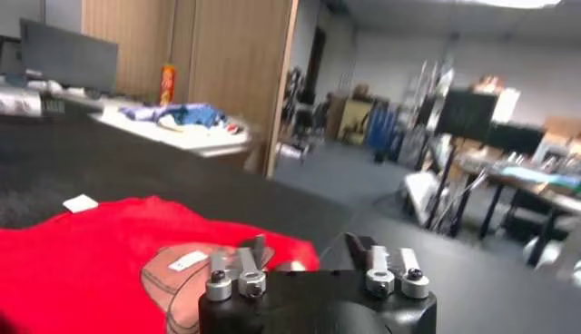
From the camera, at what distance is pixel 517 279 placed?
29.2 cm

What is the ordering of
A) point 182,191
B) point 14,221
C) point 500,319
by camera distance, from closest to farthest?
point 500,319
point 14,221
point 182,191

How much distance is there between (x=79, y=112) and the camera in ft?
2.42

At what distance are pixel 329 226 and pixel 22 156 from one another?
19.33 inches

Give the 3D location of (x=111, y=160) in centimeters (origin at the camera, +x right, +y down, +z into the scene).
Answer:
(-29.4, -2.0, 48.1)

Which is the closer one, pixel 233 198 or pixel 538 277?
pixel 538 277

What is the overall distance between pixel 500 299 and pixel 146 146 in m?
0.56

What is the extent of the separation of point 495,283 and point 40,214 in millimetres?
480

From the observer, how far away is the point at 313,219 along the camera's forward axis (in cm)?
36.7

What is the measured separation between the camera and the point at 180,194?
1.301 feet

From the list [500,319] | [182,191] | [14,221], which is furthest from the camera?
[182,191]

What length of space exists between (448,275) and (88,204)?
40.6 centimetres

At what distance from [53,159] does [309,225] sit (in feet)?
1.38

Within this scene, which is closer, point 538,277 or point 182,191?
point 538,277

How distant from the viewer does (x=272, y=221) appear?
354mm

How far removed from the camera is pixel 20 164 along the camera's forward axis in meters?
0.44

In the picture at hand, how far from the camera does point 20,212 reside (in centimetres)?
32.8

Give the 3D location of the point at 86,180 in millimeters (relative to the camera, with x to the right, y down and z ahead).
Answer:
(-286, 11, 411)

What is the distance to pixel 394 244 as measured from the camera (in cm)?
33.0

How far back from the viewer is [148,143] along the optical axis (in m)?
0.57

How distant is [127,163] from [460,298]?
481 mm

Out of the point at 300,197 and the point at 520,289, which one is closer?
the point at 520,289

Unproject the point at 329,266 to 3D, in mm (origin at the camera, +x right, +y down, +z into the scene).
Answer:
(36, 91, 289)
